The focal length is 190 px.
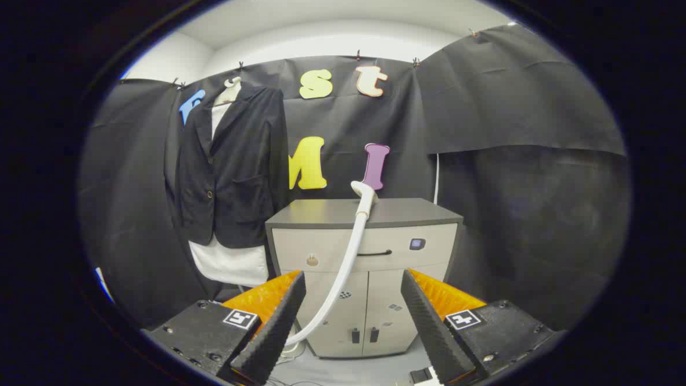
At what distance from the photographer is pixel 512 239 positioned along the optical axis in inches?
18.31

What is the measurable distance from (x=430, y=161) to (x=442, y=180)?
0.483 ft

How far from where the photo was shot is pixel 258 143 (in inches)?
21.15

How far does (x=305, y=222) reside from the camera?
461mm

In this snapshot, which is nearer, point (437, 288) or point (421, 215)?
point (437, 288)

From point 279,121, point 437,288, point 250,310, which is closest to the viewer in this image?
point 250,310

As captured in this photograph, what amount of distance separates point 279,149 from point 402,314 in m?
0.785

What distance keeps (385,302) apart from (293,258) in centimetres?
33.3

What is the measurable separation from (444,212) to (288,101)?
40.77 inches

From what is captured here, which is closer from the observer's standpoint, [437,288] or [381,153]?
[437,288]

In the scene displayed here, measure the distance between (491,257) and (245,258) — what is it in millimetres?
963

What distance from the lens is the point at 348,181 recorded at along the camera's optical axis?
41.16 inches

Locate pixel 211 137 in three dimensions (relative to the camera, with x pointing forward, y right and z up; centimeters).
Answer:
(50.6, -46.9, 22.8)

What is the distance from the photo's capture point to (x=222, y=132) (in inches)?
20.01

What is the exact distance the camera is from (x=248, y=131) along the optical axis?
527 millimetres

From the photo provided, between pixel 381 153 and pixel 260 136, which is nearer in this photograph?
pixel 260 136

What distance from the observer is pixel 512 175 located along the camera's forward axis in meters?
0.470

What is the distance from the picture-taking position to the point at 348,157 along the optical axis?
1021 mm

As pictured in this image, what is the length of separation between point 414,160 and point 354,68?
2.542 feet

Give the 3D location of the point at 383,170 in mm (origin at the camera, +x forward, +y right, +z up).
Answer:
(1057, 229, 147)

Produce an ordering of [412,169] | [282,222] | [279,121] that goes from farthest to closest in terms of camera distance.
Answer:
[412,169] > [279,121] > [282,222]

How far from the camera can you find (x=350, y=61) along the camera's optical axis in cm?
91.1

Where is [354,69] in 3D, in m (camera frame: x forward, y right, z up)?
(0.923, 0.048, 0.897)
